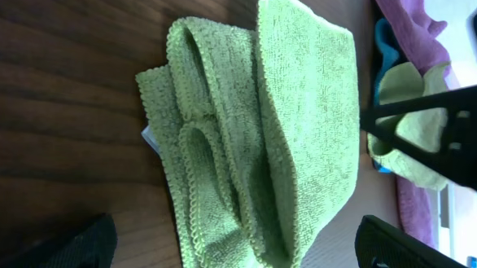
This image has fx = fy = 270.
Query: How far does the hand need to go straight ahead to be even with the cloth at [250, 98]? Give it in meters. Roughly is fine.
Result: 0.04
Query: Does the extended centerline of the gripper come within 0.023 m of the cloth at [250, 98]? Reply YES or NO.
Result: NO
